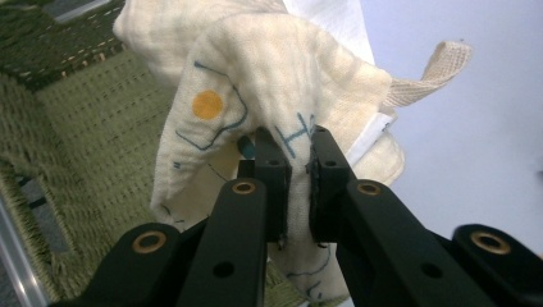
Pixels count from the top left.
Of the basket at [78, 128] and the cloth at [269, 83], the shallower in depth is the cloth.
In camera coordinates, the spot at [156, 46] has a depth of 13.5 cm.
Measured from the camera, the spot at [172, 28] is 12.8 cm away.
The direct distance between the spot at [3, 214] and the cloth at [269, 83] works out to 29.3 cm.
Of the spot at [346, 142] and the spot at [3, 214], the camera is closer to the spot at [346, 142].
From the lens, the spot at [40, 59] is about 32.3 cm away.
